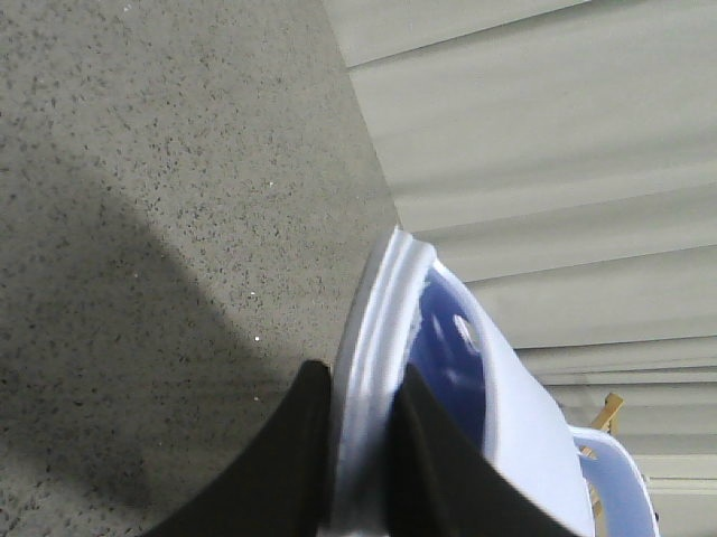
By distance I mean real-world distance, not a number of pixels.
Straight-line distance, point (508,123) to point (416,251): 534 mm.
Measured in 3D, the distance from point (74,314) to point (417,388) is 157 mm.
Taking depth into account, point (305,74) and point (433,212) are 309 mm apart.
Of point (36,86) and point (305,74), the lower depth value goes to point (36,86).
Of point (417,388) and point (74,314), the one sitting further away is point (74,314).
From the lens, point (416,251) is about 125 mm away.
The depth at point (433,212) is 707 mm.
